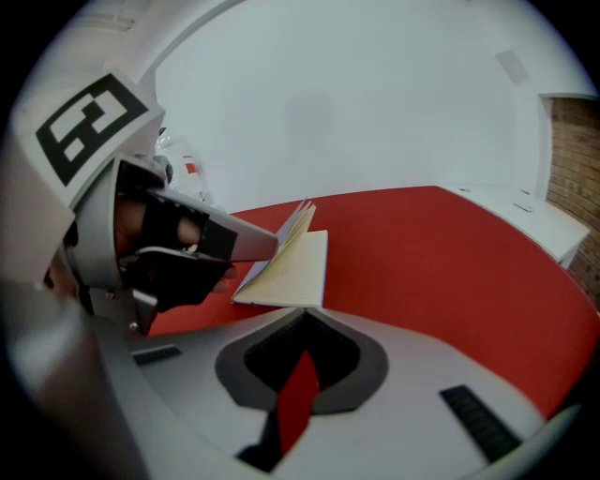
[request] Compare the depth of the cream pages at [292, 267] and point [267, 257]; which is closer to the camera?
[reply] point [267, 257]
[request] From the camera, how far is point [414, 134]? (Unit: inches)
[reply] 17.3 in
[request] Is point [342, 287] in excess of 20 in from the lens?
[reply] no
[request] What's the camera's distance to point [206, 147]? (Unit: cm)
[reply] 64.3 cm
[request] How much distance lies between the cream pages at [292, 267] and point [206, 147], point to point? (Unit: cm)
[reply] 87.6 cm
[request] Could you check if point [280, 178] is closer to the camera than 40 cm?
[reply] no
